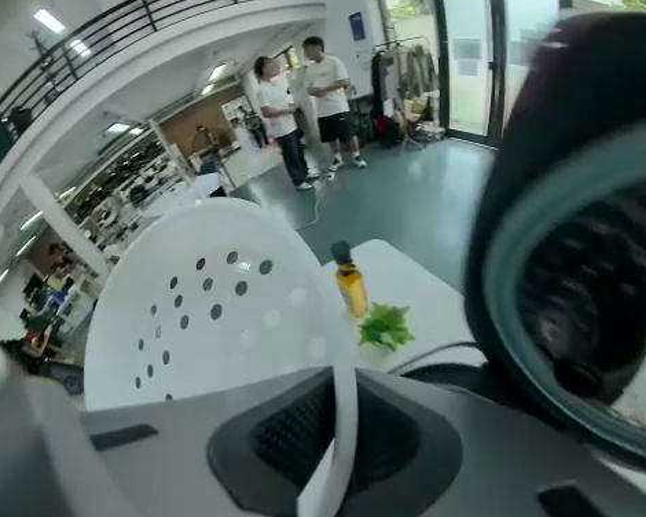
| measured depth of the green sprig at [386, 327] | 35 centimeters |
| distance from the small yellow bottle at [349, 283] to the surface at [408, 219] | 162 centimeters |
| the small yellow bottle at [349, 283] camera range | 37 centimeters |
| distance camera to the surface at [429, 343] | 37 centimeters |
| viewer distance to the surface at [413, 250] | 151 centimeters |
